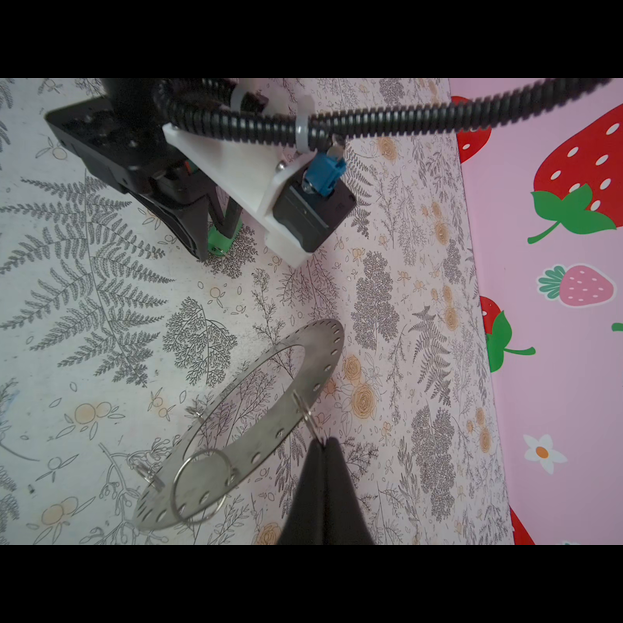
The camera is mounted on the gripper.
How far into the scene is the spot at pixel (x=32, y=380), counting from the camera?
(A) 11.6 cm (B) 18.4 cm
B
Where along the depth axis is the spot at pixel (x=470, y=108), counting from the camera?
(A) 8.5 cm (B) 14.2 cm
A
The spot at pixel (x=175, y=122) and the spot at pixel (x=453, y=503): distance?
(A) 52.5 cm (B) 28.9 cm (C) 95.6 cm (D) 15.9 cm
A
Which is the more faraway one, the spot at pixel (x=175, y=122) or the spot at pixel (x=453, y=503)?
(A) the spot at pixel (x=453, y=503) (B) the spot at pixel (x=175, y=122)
A
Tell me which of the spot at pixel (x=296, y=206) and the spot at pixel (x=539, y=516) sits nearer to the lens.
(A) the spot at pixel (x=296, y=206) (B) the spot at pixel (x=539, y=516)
A
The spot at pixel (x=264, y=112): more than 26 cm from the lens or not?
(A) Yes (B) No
B
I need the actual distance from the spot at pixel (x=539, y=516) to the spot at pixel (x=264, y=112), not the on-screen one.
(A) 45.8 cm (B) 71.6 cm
B
